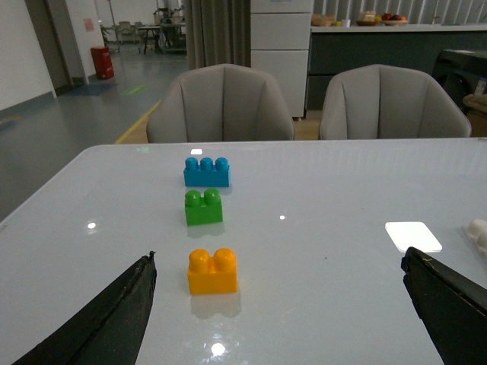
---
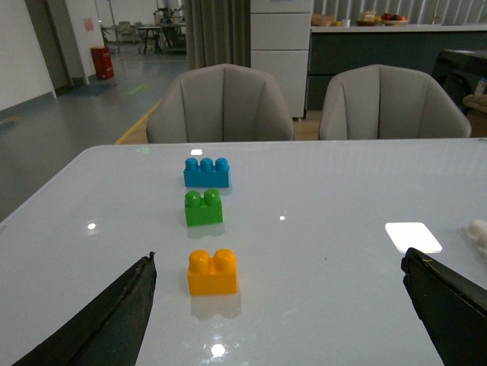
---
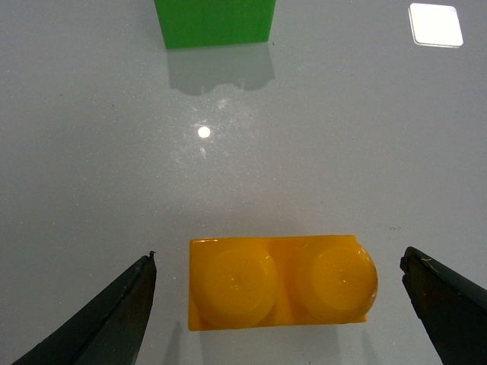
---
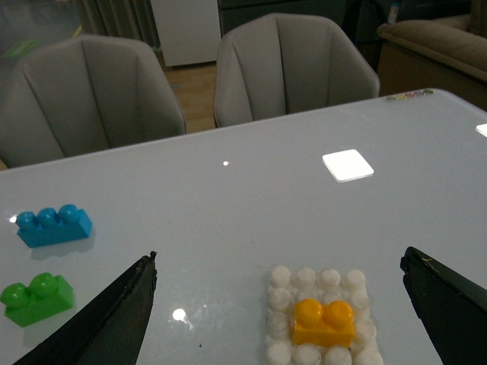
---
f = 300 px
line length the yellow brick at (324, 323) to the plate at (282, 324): 51 mm
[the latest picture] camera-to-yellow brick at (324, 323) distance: 317 mm
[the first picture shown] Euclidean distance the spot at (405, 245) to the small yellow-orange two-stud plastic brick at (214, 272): 309 mm
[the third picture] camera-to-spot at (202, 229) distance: 155 mm
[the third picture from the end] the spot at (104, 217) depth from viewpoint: 574 mm
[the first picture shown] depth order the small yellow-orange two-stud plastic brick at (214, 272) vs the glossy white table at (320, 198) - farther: the glossy white table
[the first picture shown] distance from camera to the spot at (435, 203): 582 mm
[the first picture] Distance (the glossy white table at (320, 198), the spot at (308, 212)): 62 mm
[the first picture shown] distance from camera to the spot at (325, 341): 345 mm
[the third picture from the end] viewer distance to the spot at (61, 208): 606 mm
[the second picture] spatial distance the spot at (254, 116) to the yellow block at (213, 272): 747 mm
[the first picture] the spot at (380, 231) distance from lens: 511 mm
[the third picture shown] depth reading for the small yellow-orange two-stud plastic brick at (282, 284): 99 mm
